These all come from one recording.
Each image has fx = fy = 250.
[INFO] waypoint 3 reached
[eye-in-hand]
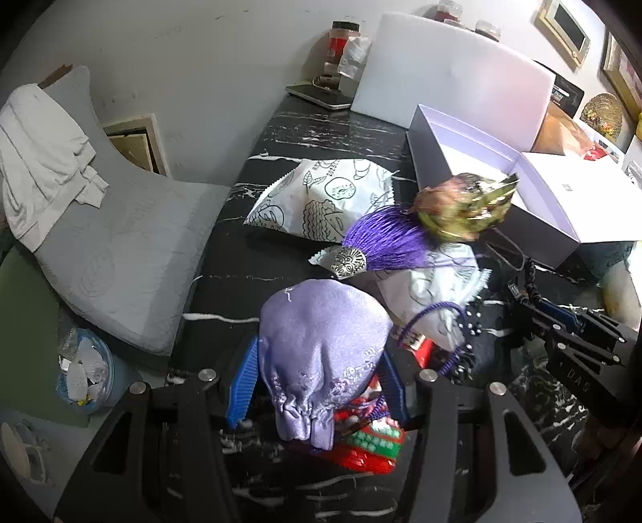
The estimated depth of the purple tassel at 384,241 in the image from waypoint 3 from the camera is 5.3 inches.
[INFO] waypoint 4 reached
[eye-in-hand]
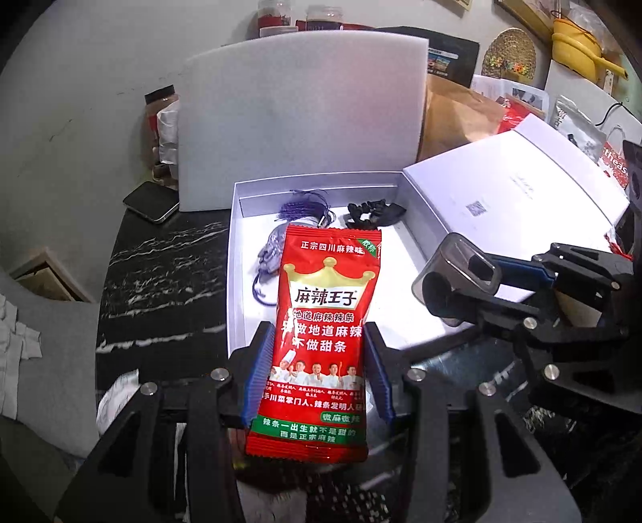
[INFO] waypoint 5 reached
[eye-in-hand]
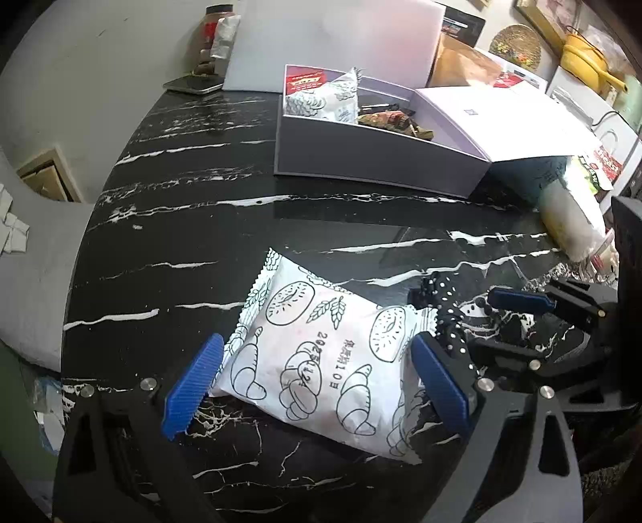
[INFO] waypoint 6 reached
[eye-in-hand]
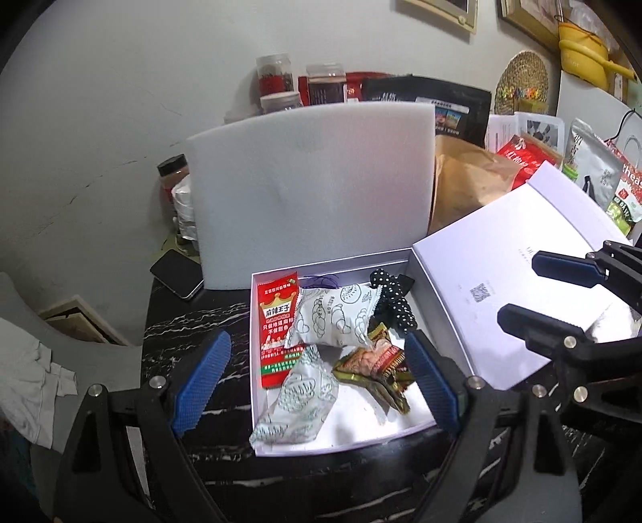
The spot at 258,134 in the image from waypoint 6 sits 11.1 inches from the camera.
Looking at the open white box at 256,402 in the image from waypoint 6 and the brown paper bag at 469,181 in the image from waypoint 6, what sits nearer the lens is the open white box.
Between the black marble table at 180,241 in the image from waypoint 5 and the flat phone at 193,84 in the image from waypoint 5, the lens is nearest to the black marble table.
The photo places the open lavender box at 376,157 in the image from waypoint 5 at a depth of 8.1 inches.
